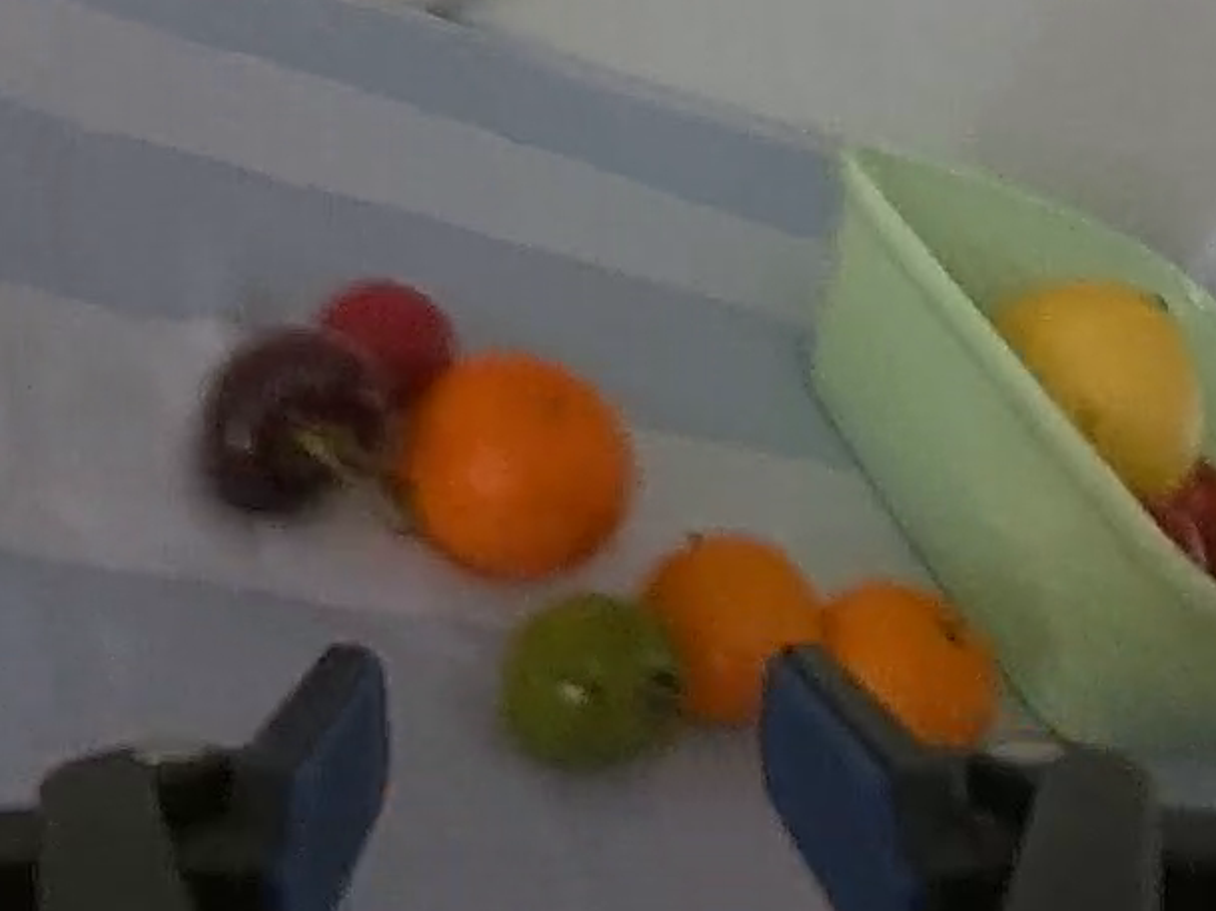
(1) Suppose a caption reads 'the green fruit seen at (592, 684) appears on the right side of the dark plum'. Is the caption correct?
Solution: yes
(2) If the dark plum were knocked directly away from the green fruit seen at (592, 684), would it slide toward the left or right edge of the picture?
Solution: left
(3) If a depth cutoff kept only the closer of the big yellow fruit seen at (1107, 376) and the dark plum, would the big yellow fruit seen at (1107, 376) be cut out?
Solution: yes
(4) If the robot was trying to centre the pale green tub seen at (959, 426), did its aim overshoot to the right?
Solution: no
